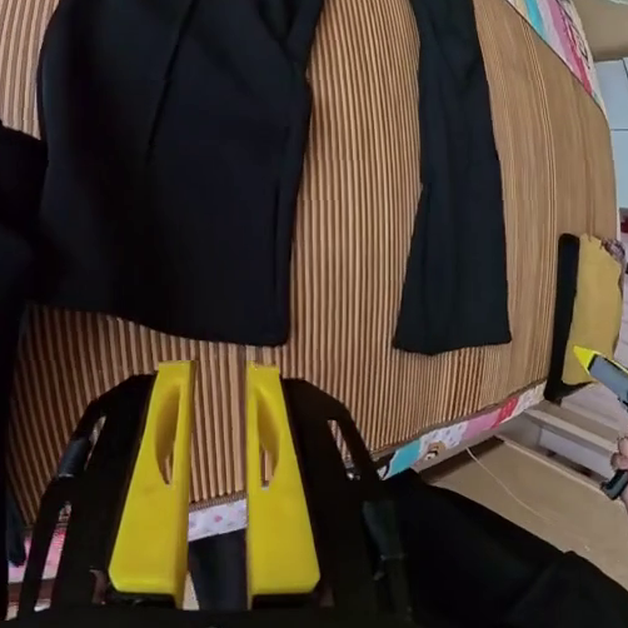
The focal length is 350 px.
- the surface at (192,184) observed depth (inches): 9
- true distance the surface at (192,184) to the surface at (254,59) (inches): 5
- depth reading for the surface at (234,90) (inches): 9
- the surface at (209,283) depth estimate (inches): 9
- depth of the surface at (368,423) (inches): 14
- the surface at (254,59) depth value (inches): 9
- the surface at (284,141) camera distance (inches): 10
